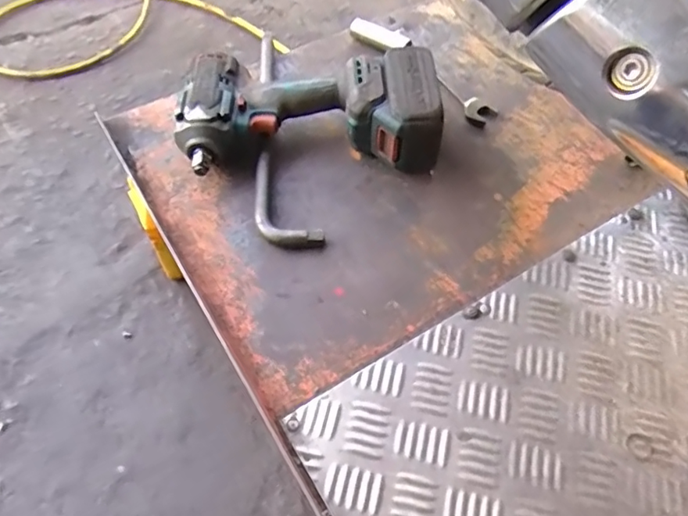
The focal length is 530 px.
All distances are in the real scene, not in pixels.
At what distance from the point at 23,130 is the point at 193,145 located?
81.2 cm

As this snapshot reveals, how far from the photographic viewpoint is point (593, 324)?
0.461m

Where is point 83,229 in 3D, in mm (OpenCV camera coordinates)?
(-483, -53, 986)

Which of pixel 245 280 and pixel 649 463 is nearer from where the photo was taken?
pixel 649 463

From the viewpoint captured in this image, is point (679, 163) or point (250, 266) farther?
point (250, 266)

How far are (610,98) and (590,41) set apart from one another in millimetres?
24

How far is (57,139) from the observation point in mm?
1127

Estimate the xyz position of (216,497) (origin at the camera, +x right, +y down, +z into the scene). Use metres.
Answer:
(-0.179, 0.338, 0.750)

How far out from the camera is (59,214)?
3.390ft

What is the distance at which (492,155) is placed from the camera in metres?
0.566

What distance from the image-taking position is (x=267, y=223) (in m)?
0.498

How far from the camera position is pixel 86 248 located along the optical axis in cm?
96.2

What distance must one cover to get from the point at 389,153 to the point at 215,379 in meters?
0.501

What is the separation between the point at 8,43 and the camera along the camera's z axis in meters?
1.308

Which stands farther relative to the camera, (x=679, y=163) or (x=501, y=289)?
(x=501, y=289)

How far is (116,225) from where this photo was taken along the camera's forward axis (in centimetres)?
99.9

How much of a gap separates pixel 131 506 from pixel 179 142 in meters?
0.531

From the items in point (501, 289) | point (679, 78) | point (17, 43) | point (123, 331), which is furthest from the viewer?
point (17, 43)

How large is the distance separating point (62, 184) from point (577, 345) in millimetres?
990

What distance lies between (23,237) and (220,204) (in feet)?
2.195

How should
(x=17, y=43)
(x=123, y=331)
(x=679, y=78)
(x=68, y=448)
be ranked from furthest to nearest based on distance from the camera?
(x=17, y=43), (x=123, y=331), (x=68, y=448), (x=679, y=78)

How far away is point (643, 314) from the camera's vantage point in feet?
1.539

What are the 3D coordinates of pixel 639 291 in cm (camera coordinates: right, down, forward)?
(26.7, 3.0, 48.1)
